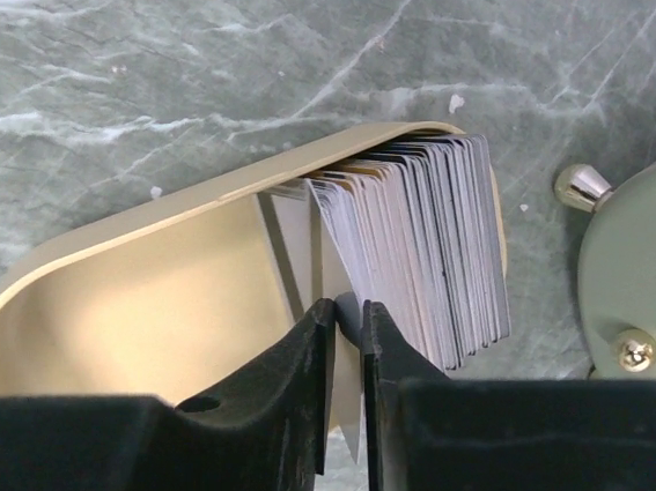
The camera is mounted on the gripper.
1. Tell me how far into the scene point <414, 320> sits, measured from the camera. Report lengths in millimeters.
Estimated at 169 mm.
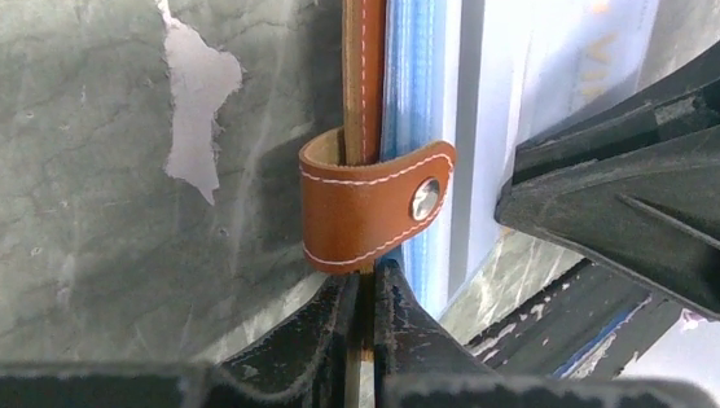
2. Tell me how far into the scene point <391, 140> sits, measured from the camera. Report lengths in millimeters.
Estimated at 118 mm.
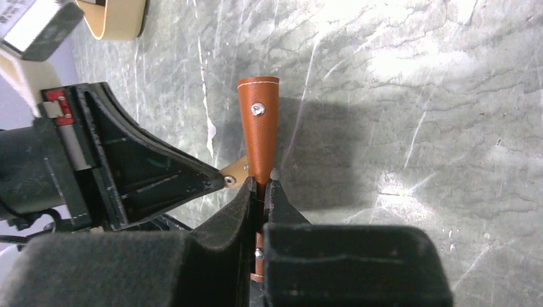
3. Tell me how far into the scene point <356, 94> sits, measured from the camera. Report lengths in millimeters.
Estimated at 160 mm.
